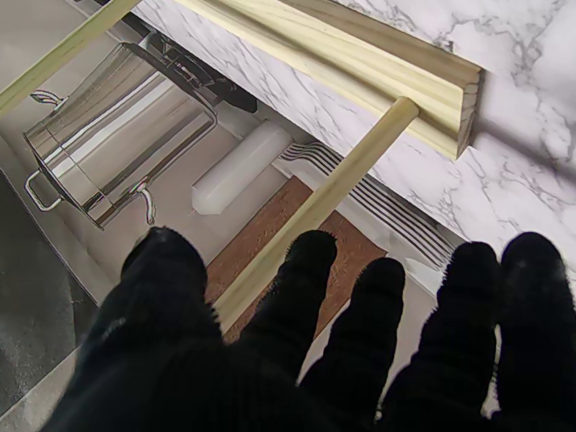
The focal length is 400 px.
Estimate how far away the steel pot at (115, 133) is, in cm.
65.6
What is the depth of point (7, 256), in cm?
55.8
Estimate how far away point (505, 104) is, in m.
0.201
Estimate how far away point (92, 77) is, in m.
0.701
